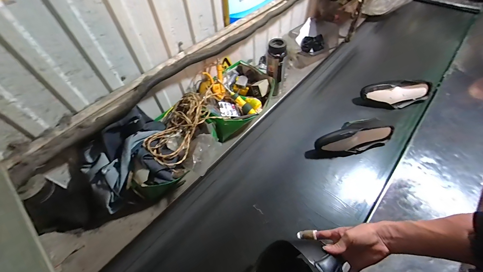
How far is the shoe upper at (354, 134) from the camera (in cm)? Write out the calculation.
Edges: (314, 145), (394, 130)
Physical span ≈ 31.9 cm
Span in the image = √((394 - 314)² + (145 - 130)²) = 81 px
Focal length ≈ 220 px
Depth = focal length · physical span / span in the image = 220 · 31.9 / 81 = 86.6 cm
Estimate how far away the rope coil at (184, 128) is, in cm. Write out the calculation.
Edges: (213, 93), (155, 160)
Physical span ≈ 31.4 cm
Span in the image = √((213 - 155)² + (160 - 93)²) = 89 px
Depth = focal length · physical span / span in the image = 220 · 31.4 / 89 = 77.6 cm
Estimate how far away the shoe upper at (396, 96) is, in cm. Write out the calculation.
Edges: (360, 94), (429, 94)
Physical span ≈ 31.2 cm
Span in the image = 429 - 360 = 69 px
Depth = focal length · physical span / span in the image = 220 · 31.2 / 69 = 99.5 cm
